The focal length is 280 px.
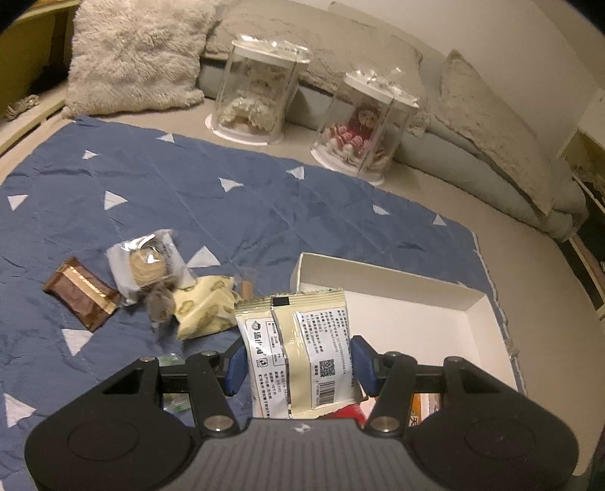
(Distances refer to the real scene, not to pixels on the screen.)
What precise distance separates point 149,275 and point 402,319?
12.81 inches

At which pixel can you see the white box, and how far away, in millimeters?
(469, 302), 414 millimeters

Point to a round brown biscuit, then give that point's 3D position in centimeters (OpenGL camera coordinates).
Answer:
(146, 268), at (-16.9, 0.7, -27.3)

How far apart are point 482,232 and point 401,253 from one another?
44.4 centimetres

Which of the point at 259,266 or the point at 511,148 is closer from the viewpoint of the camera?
the point at 259,266

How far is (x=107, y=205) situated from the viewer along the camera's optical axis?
1.043 ft

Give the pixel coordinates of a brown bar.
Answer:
(81, 293)

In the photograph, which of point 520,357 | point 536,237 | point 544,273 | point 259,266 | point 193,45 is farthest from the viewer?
point 536,237

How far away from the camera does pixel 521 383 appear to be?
0.376m

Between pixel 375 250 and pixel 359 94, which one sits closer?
pixel 375 250

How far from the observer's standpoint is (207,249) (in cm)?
34.5

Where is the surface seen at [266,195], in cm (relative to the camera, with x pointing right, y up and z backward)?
(-5.8, 12.8, -43.7)

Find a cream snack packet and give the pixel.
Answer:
[303,348]

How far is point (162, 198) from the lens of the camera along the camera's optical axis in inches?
14.42

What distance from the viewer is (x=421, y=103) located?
0.705 metres

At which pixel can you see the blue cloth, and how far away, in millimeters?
(227, 212), 394 millimeters

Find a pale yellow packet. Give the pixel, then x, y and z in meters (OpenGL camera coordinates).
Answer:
[204,306], at (-0.097, -0.031, -0.269)

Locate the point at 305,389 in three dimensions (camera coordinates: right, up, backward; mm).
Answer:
(2, -56, -131)

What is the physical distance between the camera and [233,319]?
11.15 inches

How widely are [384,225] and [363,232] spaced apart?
0.060 metres

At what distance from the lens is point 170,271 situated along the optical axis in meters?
0.283

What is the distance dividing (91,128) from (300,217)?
1.524 feet

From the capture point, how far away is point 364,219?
0.483m
